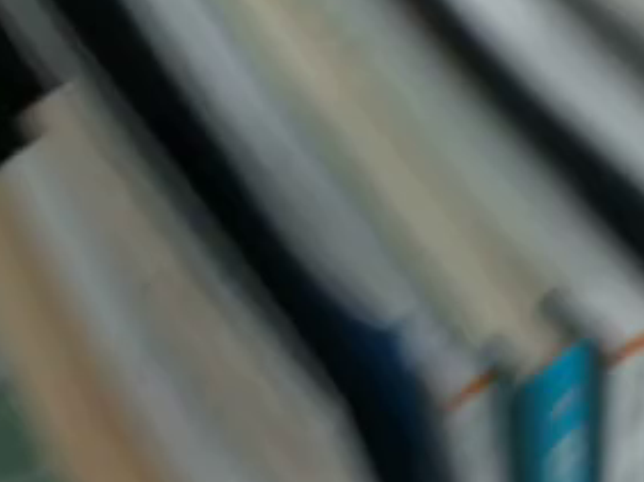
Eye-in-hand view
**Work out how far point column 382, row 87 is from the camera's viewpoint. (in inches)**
Approximately 16.3in.

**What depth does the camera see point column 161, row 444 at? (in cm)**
37.6cm.

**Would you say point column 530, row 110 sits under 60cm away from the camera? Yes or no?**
yes

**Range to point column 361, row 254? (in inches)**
Point column 361, row 254 sits about 14.7in away.

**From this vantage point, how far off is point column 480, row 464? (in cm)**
It's roughly 38.2cm from the lens.

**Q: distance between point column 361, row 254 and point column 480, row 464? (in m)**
About 0.067m apart.

